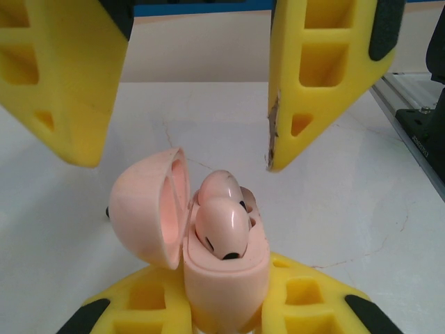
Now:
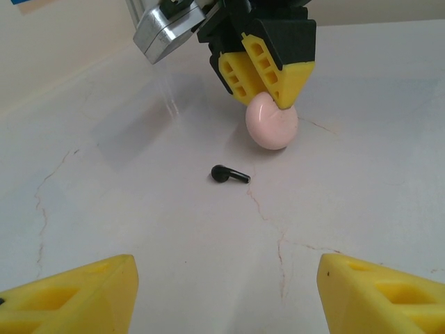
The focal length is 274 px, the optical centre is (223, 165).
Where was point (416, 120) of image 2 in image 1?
hidden
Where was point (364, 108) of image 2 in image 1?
[241, 150]
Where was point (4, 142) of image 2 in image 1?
out of view
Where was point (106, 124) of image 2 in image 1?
[0, 172]
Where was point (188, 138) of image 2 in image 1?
[88, 181]
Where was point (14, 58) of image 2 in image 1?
out of view
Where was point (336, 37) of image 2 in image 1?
[228, 92]
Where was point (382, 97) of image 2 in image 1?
[255, 141]
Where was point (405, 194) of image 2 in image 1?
[261, 216]
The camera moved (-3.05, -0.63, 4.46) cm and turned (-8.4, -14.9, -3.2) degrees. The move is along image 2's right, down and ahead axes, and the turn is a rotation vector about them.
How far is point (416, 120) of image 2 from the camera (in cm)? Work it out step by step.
Match in image 1: hidden, so can't triangulate
Estimated depth ~ 24.3 cm
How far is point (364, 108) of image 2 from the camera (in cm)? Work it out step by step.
Match in image 1: (241, 150)
Lens distortion: small
Corrected for the turn = (241, 150) rotated by (8.4, 14.9, 3.2) degrees = (319, 110)
Disparity in x = 319 - 364 = -45 px
Pixels from centre = 319 - 223 = 96 px
Depth = (focal length * move right - pixels from centre * move ahead) / disparity = (274 * (-3.05) - 96 * 4.46) / (-45) = (-835.7 - 428.16) / (-45) = -1263.86 / (-45) = 28.1 cm
